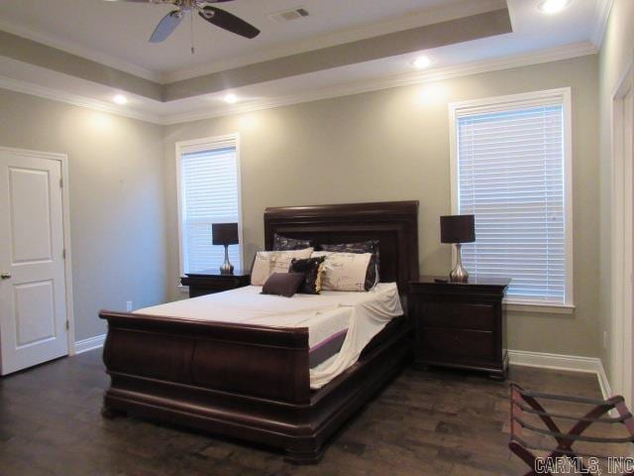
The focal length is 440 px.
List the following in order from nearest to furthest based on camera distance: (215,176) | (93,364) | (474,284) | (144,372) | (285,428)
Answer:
(285,428) → (144,372) → (474,284) → (93,364) → (215,176)

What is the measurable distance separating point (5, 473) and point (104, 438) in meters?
0.53

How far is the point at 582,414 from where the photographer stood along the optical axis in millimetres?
3010

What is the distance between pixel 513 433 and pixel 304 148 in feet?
12.4

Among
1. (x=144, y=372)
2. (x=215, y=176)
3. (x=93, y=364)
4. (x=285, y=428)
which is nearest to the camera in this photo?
(x=285, y=428)

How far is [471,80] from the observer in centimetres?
418

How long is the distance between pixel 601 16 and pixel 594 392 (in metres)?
2.76

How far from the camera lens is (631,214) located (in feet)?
8.68

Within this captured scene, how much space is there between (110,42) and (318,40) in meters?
2.00

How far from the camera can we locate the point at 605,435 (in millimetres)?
2715

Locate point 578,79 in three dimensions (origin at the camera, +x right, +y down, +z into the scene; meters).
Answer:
(2.23, -1.35, 3.78)

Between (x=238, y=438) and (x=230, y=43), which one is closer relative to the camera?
(x=238, y=438)

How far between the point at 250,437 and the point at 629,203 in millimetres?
2728

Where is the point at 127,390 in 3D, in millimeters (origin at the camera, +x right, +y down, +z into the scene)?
(-1343, 1077, 3123)

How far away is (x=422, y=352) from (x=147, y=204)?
386 cm

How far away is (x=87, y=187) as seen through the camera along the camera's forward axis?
493 centimetres

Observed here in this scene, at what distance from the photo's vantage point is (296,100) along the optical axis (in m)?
5.00

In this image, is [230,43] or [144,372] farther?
[230,43]

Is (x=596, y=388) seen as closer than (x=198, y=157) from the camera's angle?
Yes

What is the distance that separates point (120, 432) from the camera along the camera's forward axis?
292 cm

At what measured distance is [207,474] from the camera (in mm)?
2400

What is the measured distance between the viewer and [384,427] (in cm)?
288

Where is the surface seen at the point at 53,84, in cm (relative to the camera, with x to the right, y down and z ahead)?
(-261, -152, 438)
